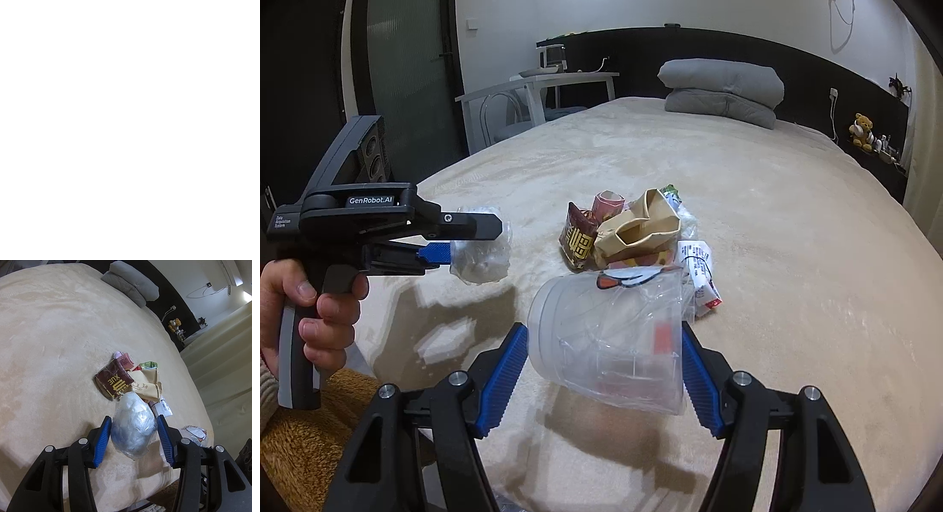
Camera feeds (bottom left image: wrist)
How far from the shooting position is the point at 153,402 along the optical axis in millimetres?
274

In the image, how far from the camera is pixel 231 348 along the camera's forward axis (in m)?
1.25

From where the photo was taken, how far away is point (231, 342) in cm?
124.8

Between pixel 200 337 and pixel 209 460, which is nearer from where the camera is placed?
pixel 209 460

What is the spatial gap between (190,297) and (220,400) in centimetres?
175.9

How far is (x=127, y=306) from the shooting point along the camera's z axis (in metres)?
0.72

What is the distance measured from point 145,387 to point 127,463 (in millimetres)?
149

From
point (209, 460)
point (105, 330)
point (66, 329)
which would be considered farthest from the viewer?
point (105, 330)

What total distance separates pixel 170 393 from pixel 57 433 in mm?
402

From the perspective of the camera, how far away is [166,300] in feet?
4.86

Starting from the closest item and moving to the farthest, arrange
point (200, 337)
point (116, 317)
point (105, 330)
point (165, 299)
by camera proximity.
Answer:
point (105, 330), point (116, 317), point (165, 299), point (200, 337)

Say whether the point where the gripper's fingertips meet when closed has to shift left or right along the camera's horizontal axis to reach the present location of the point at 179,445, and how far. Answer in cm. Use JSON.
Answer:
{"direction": "right", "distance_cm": 2.7}

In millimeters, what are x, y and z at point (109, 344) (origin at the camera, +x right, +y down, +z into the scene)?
(-45, -115, 314)

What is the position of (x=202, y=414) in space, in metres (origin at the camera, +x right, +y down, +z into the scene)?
(0.485, 0.182, 0.638)

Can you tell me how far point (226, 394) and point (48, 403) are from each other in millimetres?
1599

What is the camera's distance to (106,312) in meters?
0.40

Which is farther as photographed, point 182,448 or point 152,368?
point 152,368

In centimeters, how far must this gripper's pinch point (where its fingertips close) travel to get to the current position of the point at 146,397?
9.6

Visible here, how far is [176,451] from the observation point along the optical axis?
6.6 cm

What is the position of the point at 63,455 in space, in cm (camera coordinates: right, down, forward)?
(-4.5, 4.7, 6.4)

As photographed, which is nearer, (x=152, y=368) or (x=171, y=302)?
(x=152, y=368)

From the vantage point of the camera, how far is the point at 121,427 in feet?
0.32

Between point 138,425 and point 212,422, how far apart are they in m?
1.46

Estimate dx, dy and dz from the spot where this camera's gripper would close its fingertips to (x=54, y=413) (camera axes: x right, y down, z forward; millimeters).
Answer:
(-106, -3, 7)

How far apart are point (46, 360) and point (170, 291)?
2.02 metres

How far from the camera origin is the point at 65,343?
0.679 ft

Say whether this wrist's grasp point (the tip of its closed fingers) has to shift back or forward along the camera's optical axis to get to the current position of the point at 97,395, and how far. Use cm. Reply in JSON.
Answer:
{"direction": "forward", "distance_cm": 7.8}
